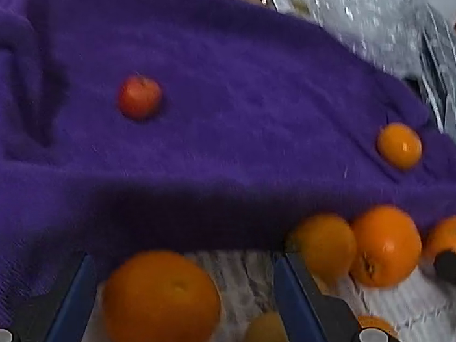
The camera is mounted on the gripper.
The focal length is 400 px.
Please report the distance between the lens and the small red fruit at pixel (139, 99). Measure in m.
It's about 0.205 meters away.
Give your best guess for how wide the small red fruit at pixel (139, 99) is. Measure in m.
It's about 0.023 meters across.
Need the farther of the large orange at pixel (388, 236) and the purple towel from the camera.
The purple towel.
